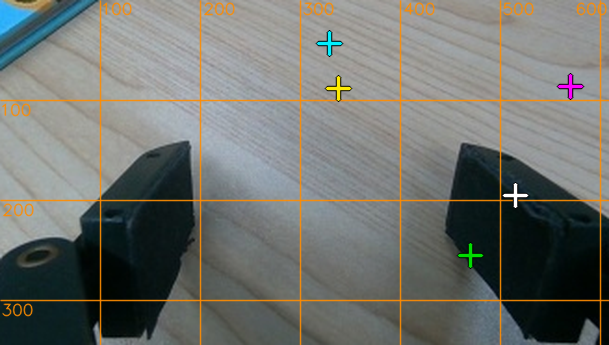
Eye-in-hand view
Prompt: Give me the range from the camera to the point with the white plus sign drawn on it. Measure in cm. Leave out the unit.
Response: 7.2

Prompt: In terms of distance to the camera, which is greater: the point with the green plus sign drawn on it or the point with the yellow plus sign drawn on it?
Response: point with the yellow plus sign drawn on it

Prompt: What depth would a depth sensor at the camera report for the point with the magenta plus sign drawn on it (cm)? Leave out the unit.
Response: 13.1

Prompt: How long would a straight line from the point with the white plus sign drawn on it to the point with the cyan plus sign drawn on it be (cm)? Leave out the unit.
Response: 8.3

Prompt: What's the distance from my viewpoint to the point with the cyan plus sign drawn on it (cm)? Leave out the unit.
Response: 13.5

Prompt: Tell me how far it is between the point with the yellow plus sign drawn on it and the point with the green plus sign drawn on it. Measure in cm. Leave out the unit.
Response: 6.3

